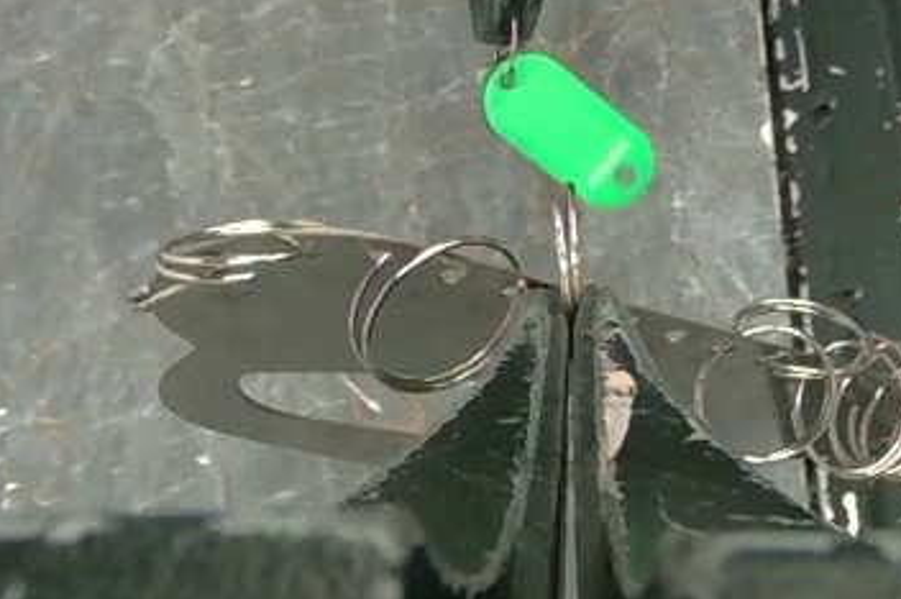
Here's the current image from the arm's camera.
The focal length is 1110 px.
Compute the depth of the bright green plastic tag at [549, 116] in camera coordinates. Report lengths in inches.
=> Around 10 inches
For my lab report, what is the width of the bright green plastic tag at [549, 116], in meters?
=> Around 0.02 meters
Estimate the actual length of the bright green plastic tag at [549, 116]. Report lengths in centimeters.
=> Around 5 centimeters
